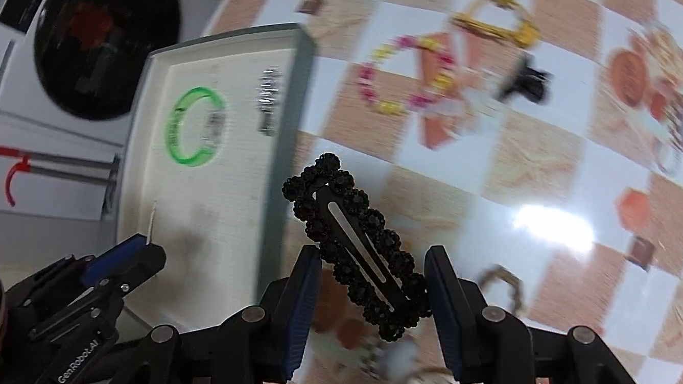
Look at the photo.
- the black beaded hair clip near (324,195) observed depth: 0.13 meters
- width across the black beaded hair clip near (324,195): 0.03 meters
